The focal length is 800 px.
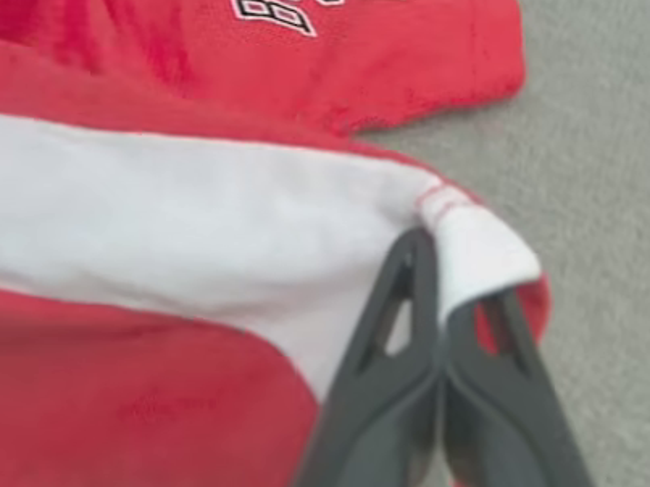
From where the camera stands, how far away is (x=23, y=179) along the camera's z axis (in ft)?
0.460

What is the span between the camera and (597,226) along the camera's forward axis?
0.790 ft

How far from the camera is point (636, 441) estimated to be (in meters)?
0.216

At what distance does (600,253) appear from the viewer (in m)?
0.237

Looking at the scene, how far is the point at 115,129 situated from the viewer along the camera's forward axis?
13.6cm

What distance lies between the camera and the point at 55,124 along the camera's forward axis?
0.141 m

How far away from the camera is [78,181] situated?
137mm

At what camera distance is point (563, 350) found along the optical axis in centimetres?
22.5
